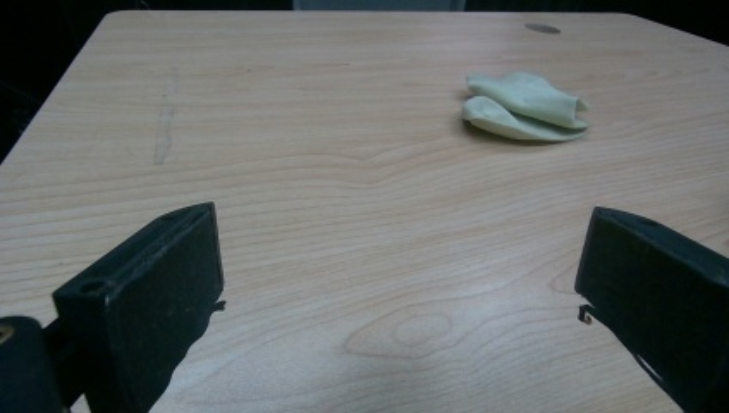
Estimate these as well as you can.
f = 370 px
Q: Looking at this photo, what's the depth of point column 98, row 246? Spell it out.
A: six inches
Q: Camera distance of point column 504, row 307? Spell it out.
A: six inches
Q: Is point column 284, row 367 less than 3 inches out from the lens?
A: no
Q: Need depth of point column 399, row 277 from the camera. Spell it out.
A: six inches
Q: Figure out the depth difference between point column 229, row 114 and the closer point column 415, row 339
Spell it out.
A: five inches
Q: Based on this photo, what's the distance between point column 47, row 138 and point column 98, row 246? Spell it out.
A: five inches
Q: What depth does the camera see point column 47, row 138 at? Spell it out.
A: nine inches
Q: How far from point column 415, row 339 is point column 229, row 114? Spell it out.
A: eight inches
